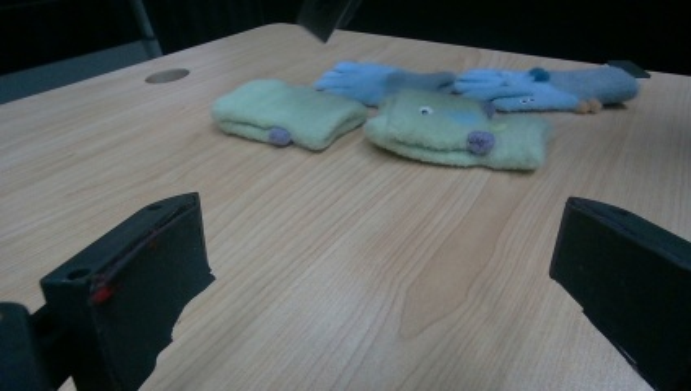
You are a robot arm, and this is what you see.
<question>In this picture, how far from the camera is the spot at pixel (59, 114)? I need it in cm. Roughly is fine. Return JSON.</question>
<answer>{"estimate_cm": 34}</answer>
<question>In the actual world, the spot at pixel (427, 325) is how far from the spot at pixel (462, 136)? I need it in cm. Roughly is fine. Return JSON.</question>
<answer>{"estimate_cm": 13}</answer>
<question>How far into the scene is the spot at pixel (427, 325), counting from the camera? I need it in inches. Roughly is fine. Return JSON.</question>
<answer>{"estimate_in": 6}</answer>
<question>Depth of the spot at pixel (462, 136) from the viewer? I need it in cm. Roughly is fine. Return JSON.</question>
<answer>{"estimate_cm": 22}</answer>
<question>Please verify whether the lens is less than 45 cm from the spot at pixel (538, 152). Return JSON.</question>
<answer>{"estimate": true}</answer>
